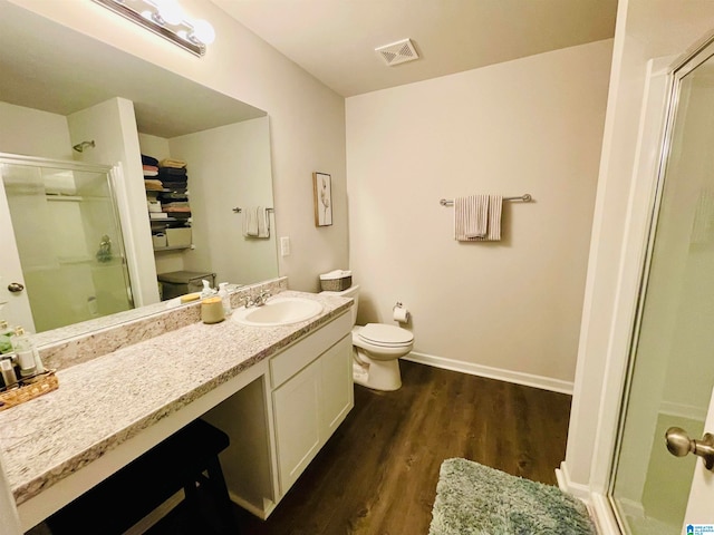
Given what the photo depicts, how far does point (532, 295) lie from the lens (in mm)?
2121

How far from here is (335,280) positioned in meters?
2.27

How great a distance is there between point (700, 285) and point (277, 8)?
204 cm

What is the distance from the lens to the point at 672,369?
1005 millimetres

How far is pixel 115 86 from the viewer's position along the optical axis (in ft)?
3.78

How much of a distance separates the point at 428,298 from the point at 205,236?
1713mm

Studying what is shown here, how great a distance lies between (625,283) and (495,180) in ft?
3.87

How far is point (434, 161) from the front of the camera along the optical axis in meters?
2.26

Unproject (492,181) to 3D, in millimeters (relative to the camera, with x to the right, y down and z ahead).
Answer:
(962, -614, 2102)

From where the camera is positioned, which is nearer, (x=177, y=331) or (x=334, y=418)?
(x=177, y=331)

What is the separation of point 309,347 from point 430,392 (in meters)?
1.22

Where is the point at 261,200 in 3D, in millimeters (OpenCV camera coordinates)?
(-576, -407, 1787)

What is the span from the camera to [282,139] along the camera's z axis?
188cm

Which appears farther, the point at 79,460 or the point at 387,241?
the point at 387,241

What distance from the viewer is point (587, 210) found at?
1903mm

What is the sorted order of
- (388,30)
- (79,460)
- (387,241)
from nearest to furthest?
(79,460) < (388,30) < (387,241)

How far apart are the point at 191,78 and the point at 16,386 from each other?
1317mm

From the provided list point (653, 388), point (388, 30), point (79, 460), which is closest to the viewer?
point (79, 460)

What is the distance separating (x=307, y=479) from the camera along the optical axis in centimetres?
146

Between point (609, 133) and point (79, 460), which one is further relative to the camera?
point (609, 133)

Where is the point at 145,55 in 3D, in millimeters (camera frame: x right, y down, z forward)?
(-849, -854, 1189)

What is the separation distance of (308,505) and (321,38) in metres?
2.40

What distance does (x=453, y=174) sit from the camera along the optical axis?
221cm
